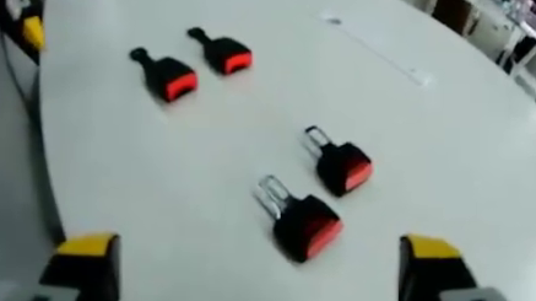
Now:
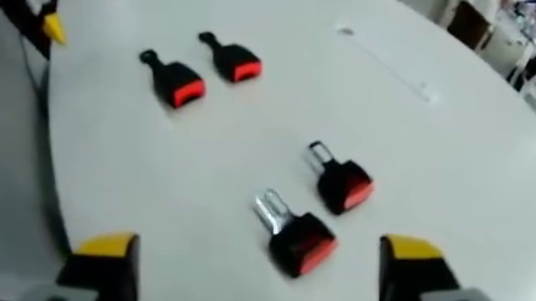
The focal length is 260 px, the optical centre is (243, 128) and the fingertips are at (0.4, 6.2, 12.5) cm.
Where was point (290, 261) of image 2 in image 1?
[295, 246]
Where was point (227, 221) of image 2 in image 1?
[227, 211]
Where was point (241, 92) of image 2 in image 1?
[233, 83]
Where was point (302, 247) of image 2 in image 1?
[307, 231]
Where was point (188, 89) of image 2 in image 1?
[181, 82]
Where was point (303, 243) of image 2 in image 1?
[308, 227]
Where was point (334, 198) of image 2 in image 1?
[334, 180]
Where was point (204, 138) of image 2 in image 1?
[199, 129]
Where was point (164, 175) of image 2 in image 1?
[160, 167]
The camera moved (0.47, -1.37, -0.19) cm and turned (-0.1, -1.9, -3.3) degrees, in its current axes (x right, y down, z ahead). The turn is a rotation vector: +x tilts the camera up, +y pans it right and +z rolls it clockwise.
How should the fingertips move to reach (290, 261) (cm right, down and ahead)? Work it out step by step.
Match in image 1: (295, 246)
Lens distortion: too large to triangulate
Depth ≈ 20.4 cm
Right of the camera ≈ 4.1 cm
Down from the camera ≈ 11.6 cm
Offset = (right, down, depth) - fingertips = (4.1, 11.6, 20.4) - (0.4, 6.2, 12.5) = (3.7, 5.4, 7.9) cm
Between the fingers? no
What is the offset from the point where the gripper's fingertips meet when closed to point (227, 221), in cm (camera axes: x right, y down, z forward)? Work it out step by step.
Match in image 1: (227, 211)
Lens distortion: too large to triangulate
Depth ≈ 24.4 cm
Right of the camera ≈ -1.5 cm
Down from the camera ≈ 9.1 cm
Offset = (right, down, depth) - fingertips = (-1.5, 9.1, 24.4) - (0.4, 6.2, 12.5) = (-1.9, 2.9, 11.9) cm
Between the fingers? no
